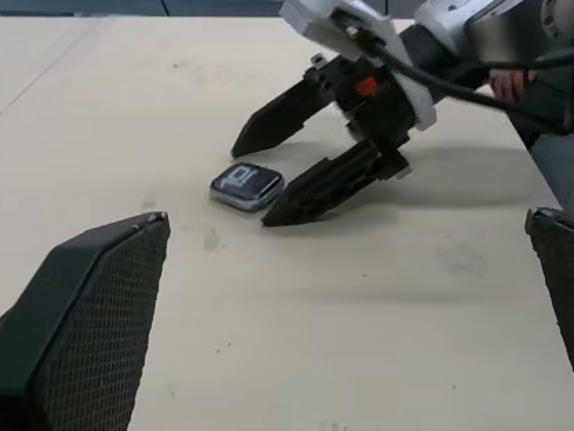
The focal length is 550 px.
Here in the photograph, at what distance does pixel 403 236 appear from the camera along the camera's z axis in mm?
303

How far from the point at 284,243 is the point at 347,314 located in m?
0.060

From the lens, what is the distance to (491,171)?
35.6cm

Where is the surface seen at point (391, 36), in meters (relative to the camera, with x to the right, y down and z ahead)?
(0.051, -0.089, 0.263)

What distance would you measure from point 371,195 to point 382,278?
0.238ft

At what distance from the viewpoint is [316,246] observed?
0.976 feet

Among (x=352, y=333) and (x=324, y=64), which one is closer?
(x=352, y=333)

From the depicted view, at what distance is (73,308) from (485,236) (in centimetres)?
27.2

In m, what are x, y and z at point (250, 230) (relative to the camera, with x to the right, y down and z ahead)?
(-0.021, 0.008, 0.311)

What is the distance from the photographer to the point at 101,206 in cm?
33.2

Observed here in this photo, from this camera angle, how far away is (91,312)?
71 millimetres

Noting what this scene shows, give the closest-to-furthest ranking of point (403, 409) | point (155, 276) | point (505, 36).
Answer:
point (155, 276), point (403, 409), point (505, 36)

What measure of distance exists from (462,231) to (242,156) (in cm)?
15.5

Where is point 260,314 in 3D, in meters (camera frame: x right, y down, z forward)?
(-0.013, 0.046, 0.260)

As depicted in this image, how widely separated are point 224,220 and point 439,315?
5.22 inches

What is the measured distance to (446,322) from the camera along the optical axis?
25.4 cm

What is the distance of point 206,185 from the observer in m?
0.347

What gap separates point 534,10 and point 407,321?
172mm

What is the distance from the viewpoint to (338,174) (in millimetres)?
302

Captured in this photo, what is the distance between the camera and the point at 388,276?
0.278 meters

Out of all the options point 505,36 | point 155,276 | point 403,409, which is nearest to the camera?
point 155,276

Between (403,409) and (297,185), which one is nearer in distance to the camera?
(403,409)

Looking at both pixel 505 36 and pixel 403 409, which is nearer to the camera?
pixel 403 409
